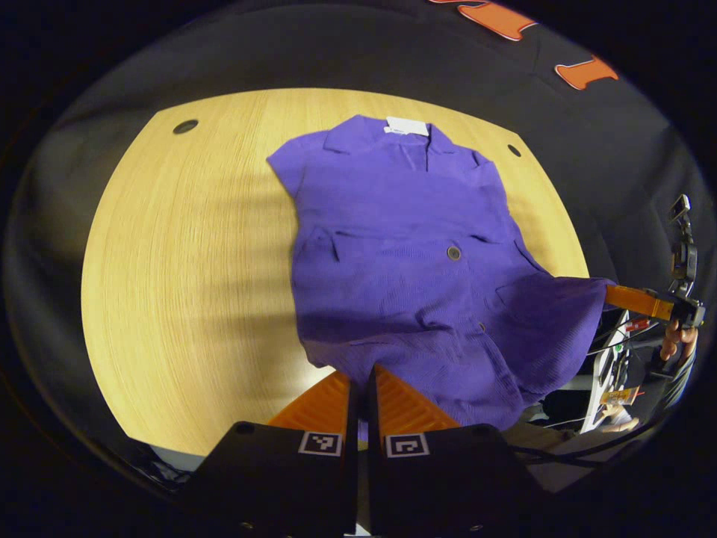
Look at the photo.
- the spot at (271, 196) depth from viewpoint (cm): 32
- deeper of the spot at (239, 399) and the spot at (356, 230): spot at (356, 230)
- the spot at (209, 166) z-depth (cm): 31
